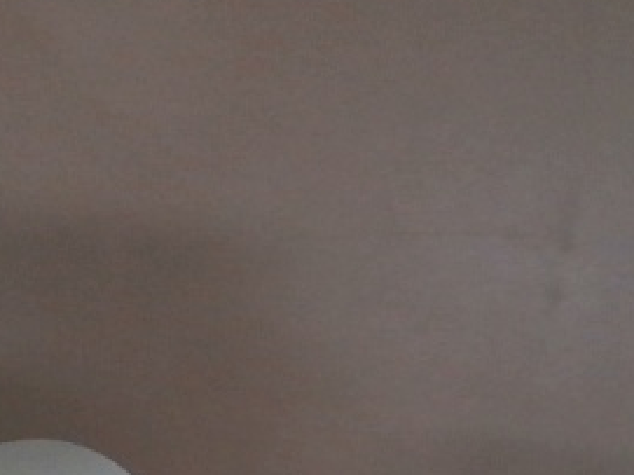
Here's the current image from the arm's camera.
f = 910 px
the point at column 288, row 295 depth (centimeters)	37.4
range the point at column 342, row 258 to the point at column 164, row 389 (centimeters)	9.2
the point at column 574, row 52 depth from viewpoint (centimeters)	38.1
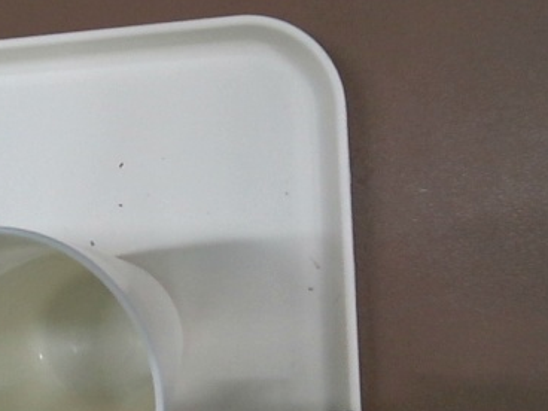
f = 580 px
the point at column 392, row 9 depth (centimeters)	20.8
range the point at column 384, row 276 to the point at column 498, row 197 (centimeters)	4.6
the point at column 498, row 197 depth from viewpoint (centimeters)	20.4
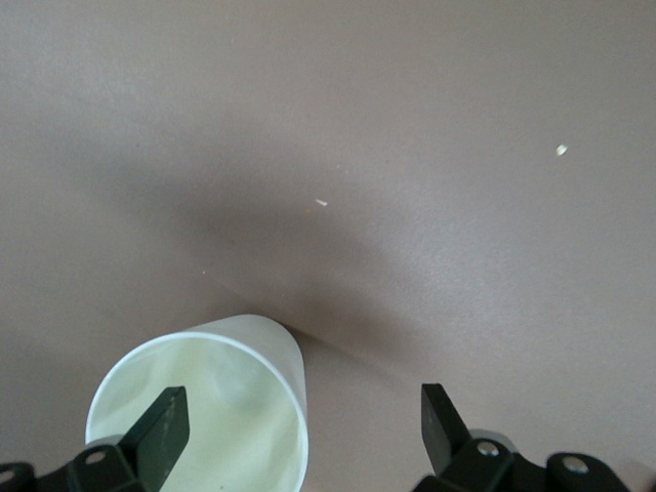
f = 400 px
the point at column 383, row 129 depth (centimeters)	20.5
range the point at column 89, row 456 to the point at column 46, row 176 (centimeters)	17.1
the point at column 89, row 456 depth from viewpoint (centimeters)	10.2
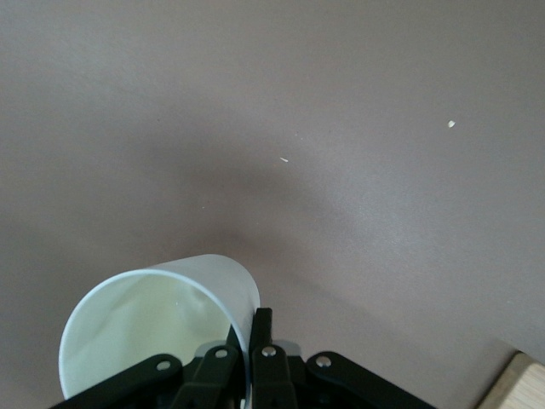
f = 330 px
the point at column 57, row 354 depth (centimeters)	27.2
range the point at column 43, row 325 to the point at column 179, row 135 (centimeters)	19.6
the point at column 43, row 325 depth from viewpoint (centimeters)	27.1
